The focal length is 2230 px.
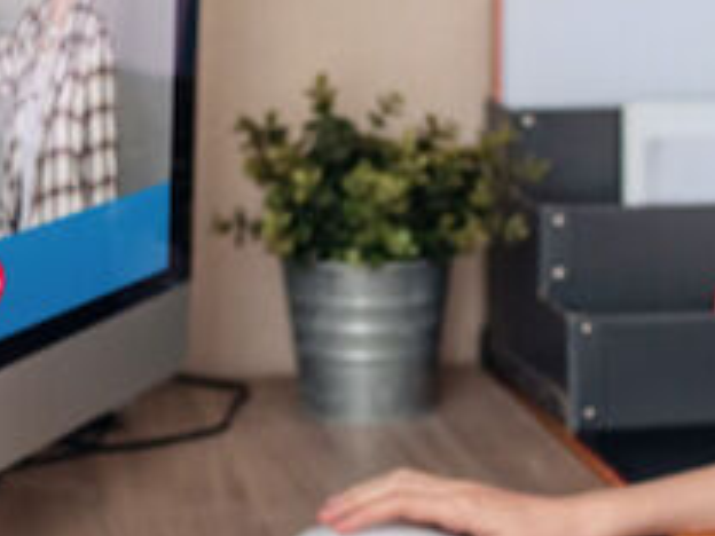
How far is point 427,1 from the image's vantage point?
195 centimetres

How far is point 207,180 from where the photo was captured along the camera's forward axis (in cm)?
192

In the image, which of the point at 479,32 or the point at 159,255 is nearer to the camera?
the point at 159,255

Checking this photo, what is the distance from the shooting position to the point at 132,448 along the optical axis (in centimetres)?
172

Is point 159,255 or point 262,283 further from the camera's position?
point 262,283

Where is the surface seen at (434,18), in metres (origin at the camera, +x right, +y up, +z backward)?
(0.07, 0.22, -1.95)

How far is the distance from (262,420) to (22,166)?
0.47 meters

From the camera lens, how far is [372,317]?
5.77 ft

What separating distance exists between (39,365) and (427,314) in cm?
43

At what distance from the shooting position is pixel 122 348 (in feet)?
5.10

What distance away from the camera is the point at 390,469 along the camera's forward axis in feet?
5.44

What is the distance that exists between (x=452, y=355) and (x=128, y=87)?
57 cm

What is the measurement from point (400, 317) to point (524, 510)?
355 millimetres

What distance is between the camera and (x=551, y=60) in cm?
193

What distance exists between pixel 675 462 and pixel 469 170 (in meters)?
0.29

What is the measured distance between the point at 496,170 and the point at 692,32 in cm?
27

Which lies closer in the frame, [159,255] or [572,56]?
[159,255]

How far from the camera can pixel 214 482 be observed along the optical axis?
1627mm

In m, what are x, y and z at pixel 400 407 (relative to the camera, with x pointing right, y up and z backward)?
(0.03, -0.11, -1.79)

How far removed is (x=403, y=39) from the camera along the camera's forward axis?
1951 mm

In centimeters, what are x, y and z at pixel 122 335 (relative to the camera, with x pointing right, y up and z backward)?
(-16, -5, -155)
